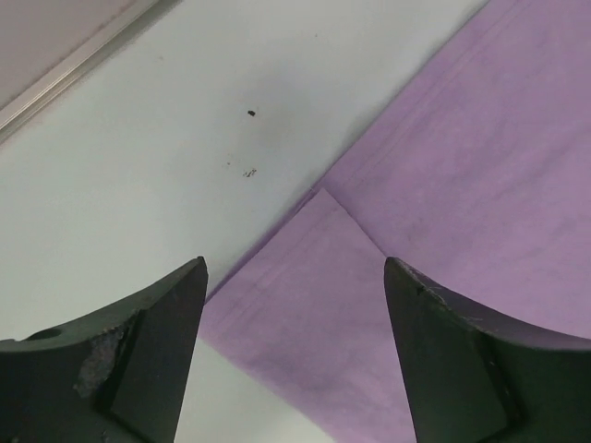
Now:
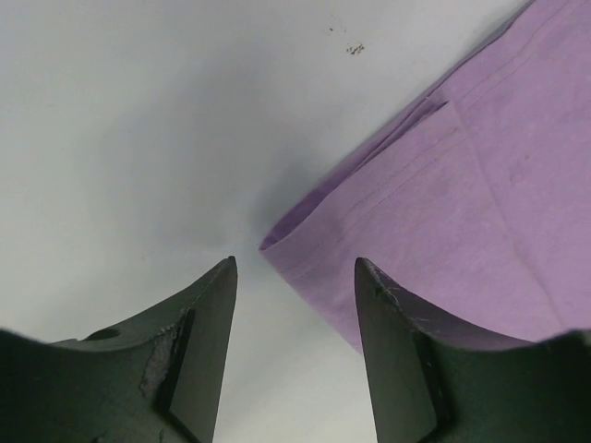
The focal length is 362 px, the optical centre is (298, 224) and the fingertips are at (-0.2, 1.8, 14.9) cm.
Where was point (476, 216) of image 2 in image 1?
[370, 276]
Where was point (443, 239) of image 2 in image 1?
[341, 299]
